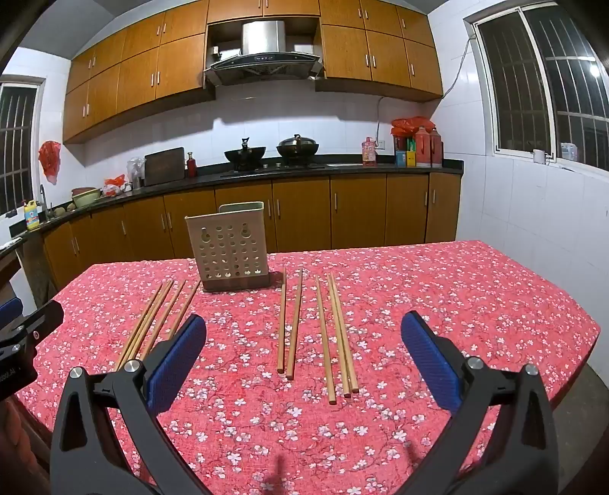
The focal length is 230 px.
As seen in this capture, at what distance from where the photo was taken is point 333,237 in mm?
1634

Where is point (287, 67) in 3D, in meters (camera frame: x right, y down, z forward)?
(-0.129, -1.367, 1.399)

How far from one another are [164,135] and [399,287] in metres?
2.209

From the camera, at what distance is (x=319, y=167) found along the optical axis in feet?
5.102

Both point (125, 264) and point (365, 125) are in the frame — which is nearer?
point (125, 264)

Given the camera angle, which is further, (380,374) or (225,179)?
(225,179)

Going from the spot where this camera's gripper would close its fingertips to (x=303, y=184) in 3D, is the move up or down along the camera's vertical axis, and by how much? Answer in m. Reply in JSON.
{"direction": "up", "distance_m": 0.436}

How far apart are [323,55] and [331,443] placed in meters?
2.002

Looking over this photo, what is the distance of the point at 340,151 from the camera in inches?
76.89

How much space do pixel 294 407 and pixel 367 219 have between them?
153.6cm

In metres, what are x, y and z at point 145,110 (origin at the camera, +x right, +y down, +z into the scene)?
(-1.337, -1.158, 1.395)

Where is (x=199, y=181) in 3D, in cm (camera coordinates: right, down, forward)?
(-69.8, -44.0, 141.9)

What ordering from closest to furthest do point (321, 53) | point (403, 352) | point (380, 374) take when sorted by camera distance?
point (380, 374)
point (403, 352)
point (321, 53)

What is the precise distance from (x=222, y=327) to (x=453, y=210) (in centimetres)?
199.5

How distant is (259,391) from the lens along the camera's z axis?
21.0 cm

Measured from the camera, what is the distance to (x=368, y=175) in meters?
1.504

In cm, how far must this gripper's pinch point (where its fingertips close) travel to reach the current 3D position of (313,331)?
18.7

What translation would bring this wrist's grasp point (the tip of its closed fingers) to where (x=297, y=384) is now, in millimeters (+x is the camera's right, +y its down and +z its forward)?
(-8, 108, 90)

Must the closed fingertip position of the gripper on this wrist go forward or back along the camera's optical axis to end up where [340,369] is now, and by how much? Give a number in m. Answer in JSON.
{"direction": "forward", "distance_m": 0.107}

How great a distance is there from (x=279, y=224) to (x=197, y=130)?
117.6cm

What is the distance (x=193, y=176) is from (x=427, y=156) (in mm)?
1980

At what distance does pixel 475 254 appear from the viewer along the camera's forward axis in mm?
496

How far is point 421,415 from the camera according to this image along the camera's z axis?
0.534ft

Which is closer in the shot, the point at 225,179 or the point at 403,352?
the point at 403,352

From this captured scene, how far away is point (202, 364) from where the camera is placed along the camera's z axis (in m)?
0.239

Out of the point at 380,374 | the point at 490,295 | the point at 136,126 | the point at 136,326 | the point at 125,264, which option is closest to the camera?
the point at 380,374

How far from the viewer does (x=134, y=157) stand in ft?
5.518
